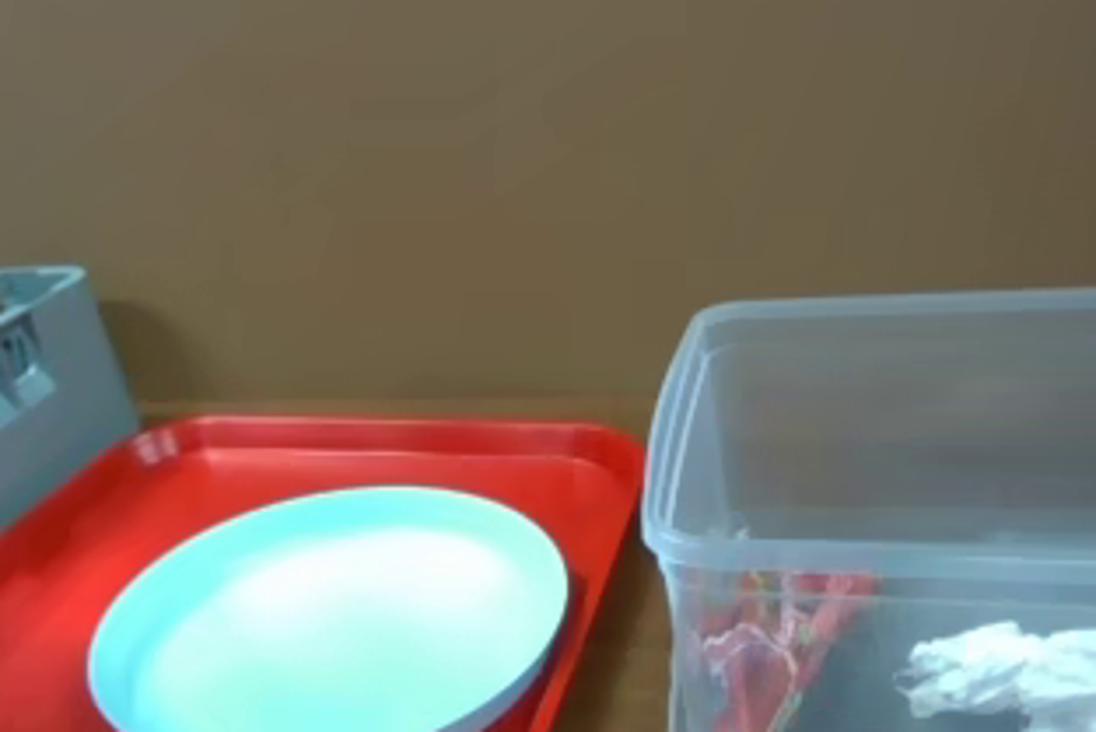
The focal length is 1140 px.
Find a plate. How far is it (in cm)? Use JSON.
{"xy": [327, 639], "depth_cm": 45.3}
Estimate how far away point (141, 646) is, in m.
0.453
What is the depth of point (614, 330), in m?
0.604
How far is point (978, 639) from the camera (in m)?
0.332
